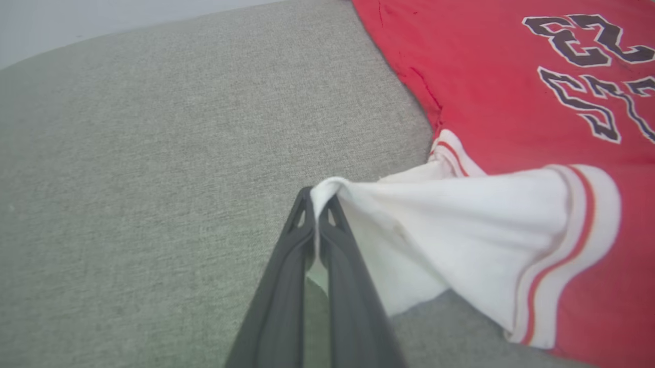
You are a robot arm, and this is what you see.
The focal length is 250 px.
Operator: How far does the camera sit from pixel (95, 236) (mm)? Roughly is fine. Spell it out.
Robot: one hundred twenty-five millimetres
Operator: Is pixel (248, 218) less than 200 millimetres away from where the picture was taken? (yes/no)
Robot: yes
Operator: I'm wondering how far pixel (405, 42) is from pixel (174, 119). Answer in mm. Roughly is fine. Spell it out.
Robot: one hundred eighty-four millimetres
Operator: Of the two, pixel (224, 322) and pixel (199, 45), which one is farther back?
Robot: pixel (199, 45)
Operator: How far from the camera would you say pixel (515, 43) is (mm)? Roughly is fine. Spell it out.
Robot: one hundred ninety-nine millimetres
